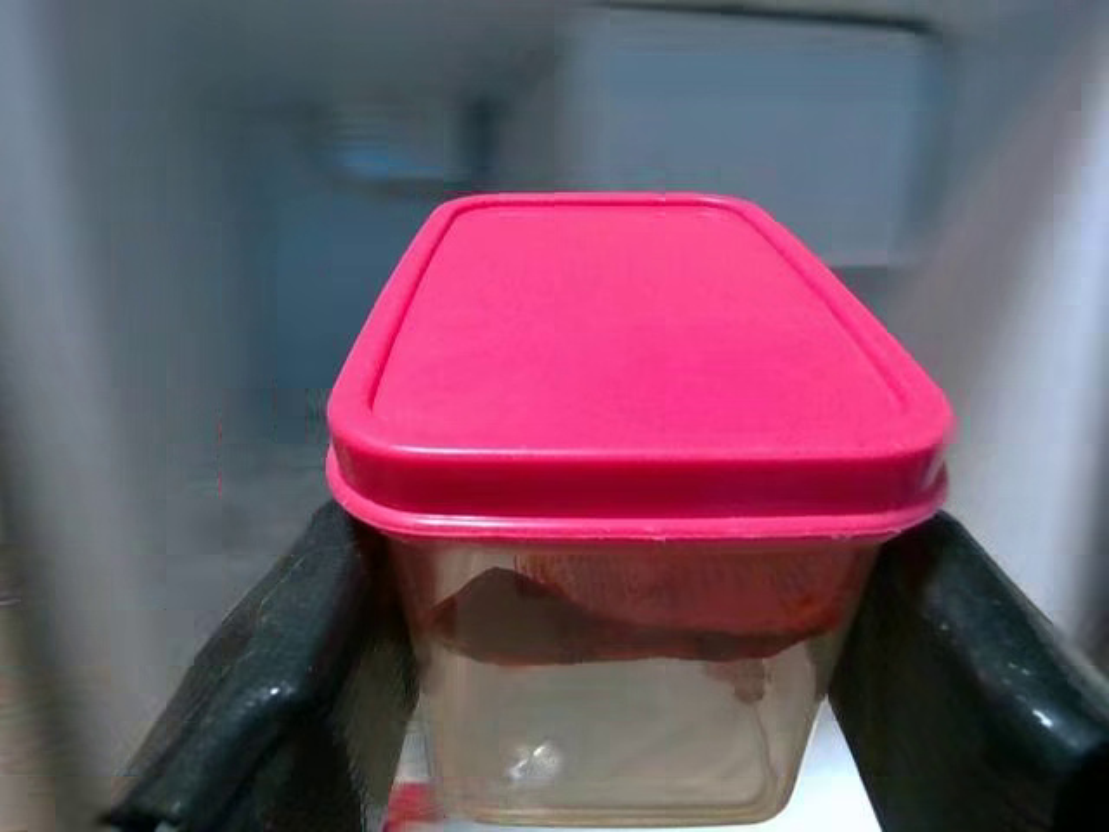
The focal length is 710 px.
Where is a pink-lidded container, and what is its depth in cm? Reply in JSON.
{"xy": [633, 442], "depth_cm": 6.2}
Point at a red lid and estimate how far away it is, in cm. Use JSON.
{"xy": [576, 364], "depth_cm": 7.6}
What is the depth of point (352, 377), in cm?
7.3
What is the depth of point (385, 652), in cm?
7.3
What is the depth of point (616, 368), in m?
0.07
